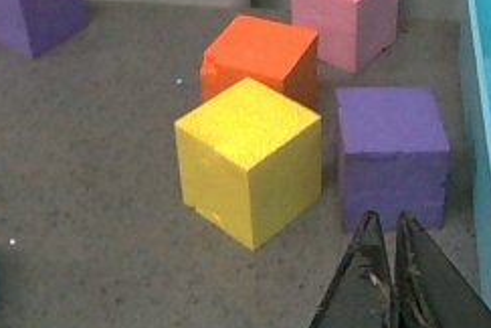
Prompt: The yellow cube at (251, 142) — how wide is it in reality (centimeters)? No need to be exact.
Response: 9 cm.

